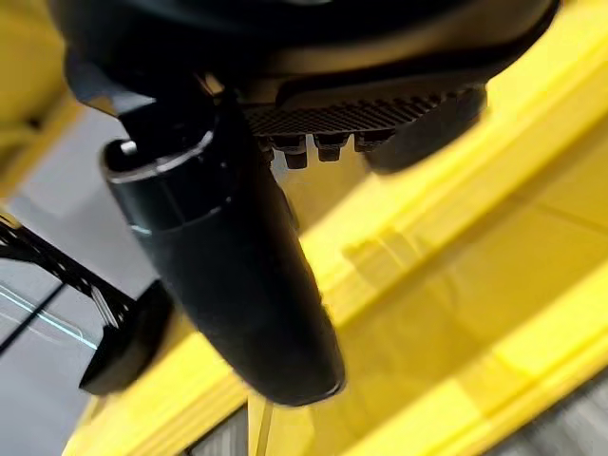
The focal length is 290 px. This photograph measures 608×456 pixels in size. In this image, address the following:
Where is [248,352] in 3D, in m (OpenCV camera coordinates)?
(-0.014, 0.029, 0.071)

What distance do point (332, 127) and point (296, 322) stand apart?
0.175 ft

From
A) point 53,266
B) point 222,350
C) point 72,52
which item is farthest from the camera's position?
point 53,266

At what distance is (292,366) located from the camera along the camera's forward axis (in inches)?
2.97

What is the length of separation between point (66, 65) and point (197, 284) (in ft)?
0.153

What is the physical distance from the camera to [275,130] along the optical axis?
80mm

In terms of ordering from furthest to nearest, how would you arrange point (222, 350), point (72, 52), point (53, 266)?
point (53, 266) → point (222, 350) → point (72, 52)

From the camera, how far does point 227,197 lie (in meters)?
0.054

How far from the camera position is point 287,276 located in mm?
65

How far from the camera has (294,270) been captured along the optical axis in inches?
2.64

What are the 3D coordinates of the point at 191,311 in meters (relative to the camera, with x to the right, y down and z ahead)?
(-0.025, 0.017, 0.065)

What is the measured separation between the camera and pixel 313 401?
87 millimetres

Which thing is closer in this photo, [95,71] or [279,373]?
[95,71]

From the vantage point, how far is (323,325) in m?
0.077

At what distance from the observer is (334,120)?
0.245ft

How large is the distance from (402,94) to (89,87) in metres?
0.060

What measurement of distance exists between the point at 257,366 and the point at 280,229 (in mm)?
37

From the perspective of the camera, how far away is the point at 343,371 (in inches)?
3.56

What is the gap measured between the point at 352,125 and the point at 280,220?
35 millimetres

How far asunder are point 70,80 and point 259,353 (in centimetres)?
6.9

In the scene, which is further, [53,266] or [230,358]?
[53,266]

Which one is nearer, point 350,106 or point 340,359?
point 350,106

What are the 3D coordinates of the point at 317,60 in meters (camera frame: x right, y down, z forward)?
(0.002, -0.031, 0.052)
